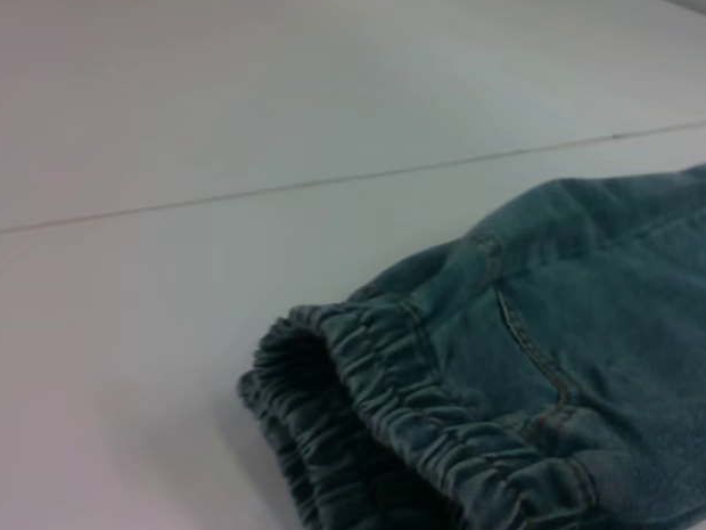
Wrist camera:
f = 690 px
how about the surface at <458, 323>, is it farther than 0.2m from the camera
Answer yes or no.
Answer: yes
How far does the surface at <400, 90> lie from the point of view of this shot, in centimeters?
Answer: 62.8cm
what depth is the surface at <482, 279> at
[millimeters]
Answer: 358mm
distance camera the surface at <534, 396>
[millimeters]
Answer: 303mm
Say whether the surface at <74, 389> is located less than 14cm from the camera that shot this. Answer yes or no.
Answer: no
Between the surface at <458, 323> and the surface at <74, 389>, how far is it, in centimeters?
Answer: 17.5cm
